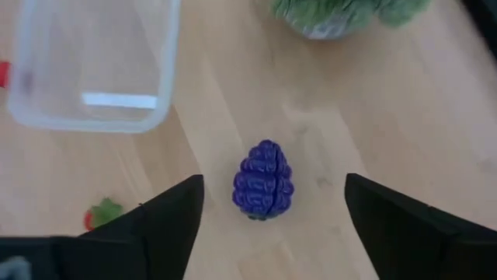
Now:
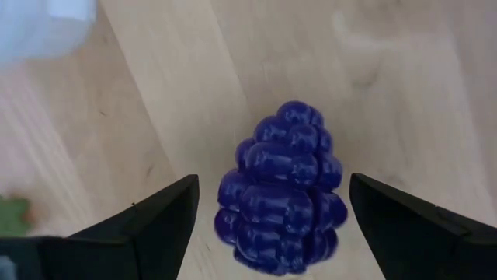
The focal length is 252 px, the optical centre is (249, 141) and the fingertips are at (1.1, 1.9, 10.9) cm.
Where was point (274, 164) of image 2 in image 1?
[257, 164]
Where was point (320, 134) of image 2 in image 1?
[277, 152]
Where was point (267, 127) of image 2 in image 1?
[254, 150]
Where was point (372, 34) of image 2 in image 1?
[301, 110]
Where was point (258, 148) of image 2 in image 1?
[250, 159]
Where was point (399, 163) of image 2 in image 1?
[324, 171]
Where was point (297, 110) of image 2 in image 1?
[267, 143]
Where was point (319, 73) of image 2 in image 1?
[278, 129]
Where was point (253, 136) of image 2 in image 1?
[247, 156]
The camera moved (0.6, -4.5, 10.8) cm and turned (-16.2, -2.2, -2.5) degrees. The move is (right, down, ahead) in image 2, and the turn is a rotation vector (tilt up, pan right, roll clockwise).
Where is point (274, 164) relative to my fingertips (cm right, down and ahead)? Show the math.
Same point in image 1: (257, 164)
Lens distortion: small
Corrected for the turn = (257, 164) rotated by (16.2, 2.2, 2.5) degrees = (268, 93)
Parallax in y = 93 − 164 = -71 px
Pixels from centre = 93 − 141 = -48 px
Depth = (focal length × move down − pixels from centre × move ahead) / parallax = (252 × (-4.5) − (-48) × 10.8) / (-71) = (-1134 − (-518.4)) / (-71) = -615.6 / (-71) = 8.7 cm
Right of the camera = (x − centre x) × depth / focal length = (274 − 249) × 8.7 / 252 = 0.9 cm
Down from the camera = (y − centre y) × depth / focal length = (164 − 141) × 8.7 / 252 = 0.8 cm
Offset = (right, down, depth) − fingertips = (0.9, 0.8, 8.7) − (1.1, 1.9, 10.9) = (-0.2, -1.1, -2.2) cm
Would closing now pinch that exact spot? no
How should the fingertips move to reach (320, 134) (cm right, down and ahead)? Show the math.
Same point in image 1: (277, 152)
Lens distortion: small
Corrected for the turn = (277, 152) rotated by (16.2, 2.2, 2.5) degrees = (289, 81)
Parallax in y = 81 − 134 = -53 px
Pixels from centre = 81 − 141 = -60 px
Depth = (focal length × move down − pixels from centre × move ahead) / parallax = (252 × (-4.5) − (-60) × 10.8) / (-53) = (-1134 − (-648)) / (-53) = -486 / (-53) = 9.2 cm
Right of the camera = (x − centre x) × depth / focal length = (320 − 249) × 9.2 / 252 = 2.6 cm
Down from the camera = (y − centre y) × depth / focal length = (134 − 141) × 9.2 / 252 = -0.3 cm
Offset = (right, down, depth) − fingertips = (2.6, -0.3, 9.2) − (1.1, 1.9, 10.9) = (1.5, -2.2, -1.7) cm
Would closing now pinch that exact spot? no
